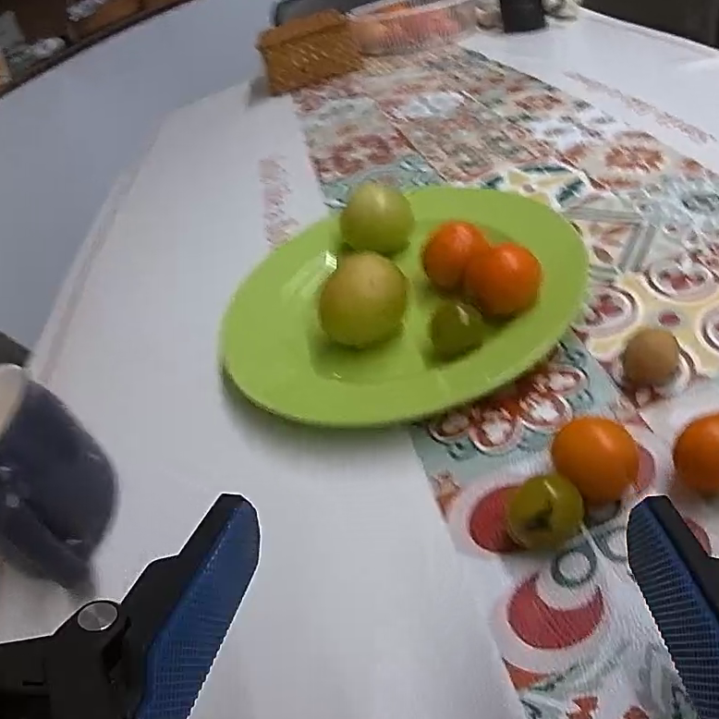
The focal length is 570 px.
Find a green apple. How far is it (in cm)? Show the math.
Pixel: (380, 214)
Edge pixels: (342, 210), (413, 228)
Apparent span = √((413 − 342)² + (228 − 210)²) = 73 px
Real span ≈ 4.8 cm
Distance = focal length × real span / apparent span = 570 × 4.8 / 73 = 37.5 cm
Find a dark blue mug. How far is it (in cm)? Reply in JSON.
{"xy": [35, 481], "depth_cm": 21.1}
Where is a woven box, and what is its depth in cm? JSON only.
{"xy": [312, 47], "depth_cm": 80.7}
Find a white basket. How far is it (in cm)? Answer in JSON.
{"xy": [410, 22], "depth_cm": 86.1}
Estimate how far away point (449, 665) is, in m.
0.183
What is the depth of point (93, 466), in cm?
25.2
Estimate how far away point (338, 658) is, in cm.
19.2
